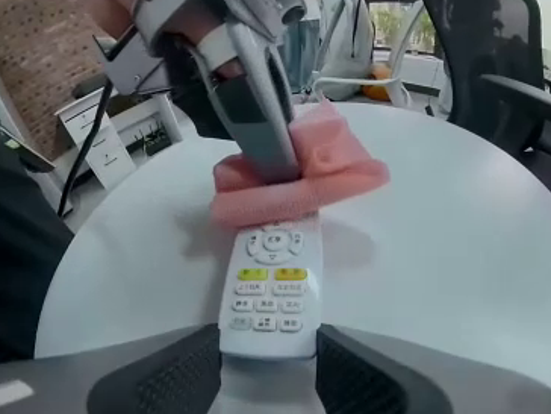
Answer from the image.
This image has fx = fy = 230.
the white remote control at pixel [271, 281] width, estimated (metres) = 0.051
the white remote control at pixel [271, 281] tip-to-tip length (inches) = 2.8
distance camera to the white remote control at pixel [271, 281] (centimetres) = 11.7
